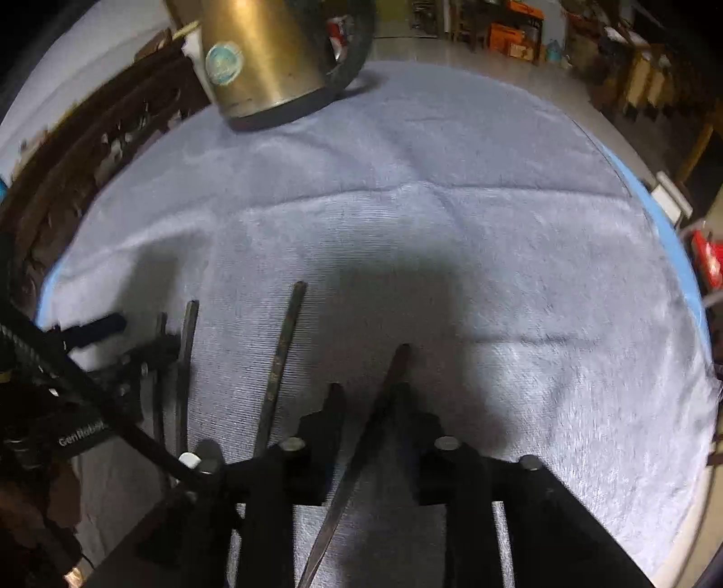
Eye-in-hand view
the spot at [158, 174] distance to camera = 10 inches.
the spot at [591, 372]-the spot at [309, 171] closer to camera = The spot at [591, 372].
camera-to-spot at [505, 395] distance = 5 inches.
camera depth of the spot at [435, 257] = 6 inches.
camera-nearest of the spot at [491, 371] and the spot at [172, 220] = The spot at [491, 371].
